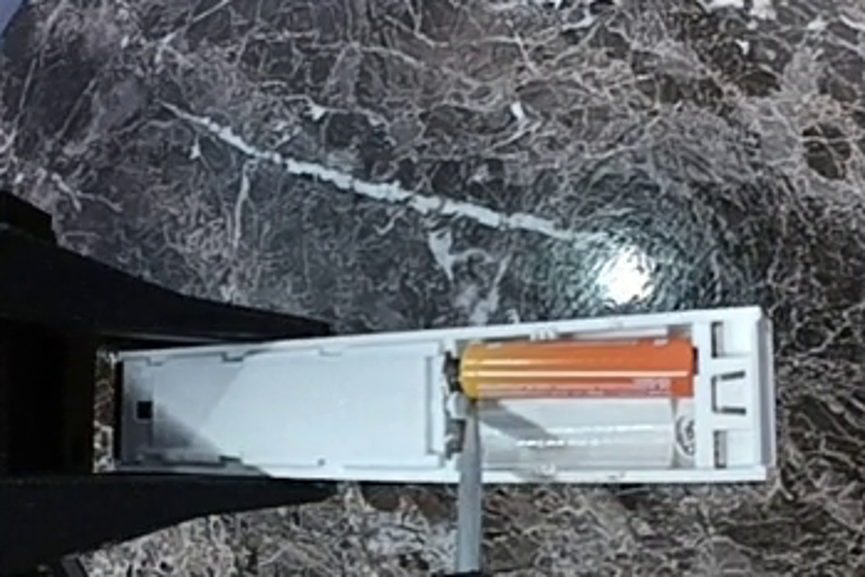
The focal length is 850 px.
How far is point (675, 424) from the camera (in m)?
0.139
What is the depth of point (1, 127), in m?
0.490
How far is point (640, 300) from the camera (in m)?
0.250
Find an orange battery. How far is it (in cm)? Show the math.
Pixel: (655, 365)
Edges: (459, 368), (692, 368)
Size in pixels = 692 - 459 = 233 px
True size ≈ 4.2 cm
Distance = focal length × true size / size in pixels = 850 × 4.2 / 233 = 15.3 cm
